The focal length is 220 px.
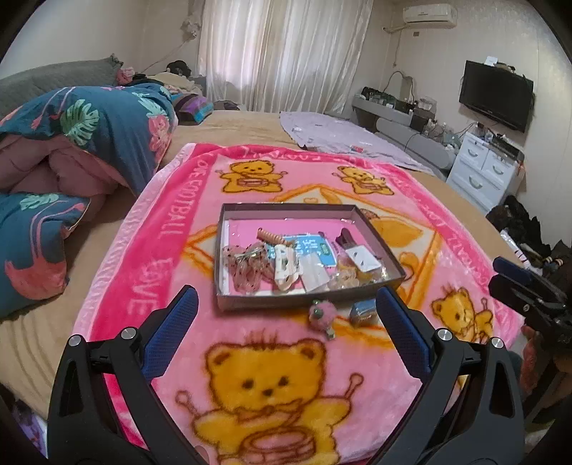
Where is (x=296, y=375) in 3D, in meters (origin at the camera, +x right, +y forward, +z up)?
(0.014, 0.221, -0.176)

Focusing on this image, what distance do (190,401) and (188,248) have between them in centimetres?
26.4

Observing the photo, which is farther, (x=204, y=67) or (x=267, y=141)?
(x=204, y=67)

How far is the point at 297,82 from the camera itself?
235.5 centimetres

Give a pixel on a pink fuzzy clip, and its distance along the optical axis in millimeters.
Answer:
(322, 315), 265 millimeters

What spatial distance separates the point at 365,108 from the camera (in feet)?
8.09

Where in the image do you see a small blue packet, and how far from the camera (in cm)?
(363, 311), 27.9 cm

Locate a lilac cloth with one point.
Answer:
[358, 140]

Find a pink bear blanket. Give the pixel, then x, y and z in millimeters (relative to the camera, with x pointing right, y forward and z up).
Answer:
(272, 361), at (-16, 233, -163)

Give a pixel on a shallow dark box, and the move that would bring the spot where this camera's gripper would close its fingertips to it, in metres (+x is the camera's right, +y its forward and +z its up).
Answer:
(304,302), offset (0.027, 0.166, -0.070)

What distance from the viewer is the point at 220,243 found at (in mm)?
362

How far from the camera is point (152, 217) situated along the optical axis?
1.390 feet

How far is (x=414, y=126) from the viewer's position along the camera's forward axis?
6.530 ft

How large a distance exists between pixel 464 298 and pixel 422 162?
1735 millimetres

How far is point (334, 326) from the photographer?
0.28 meters

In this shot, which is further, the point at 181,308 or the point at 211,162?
the point at 211,162

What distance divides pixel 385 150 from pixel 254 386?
4.053 ft

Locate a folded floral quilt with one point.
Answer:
(82, 143)

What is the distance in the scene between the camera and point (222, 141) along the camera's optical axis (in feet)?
2.95

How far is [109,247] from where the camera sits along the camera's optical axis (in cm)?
35.2

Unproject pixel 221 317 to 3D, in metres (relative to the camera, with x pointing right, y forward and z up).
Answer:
(-0.088, 0.277, -0.122)

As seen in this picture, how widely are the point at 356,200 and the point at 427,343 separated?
56.8cm

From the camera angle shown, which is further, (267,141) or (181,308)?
(267,141)
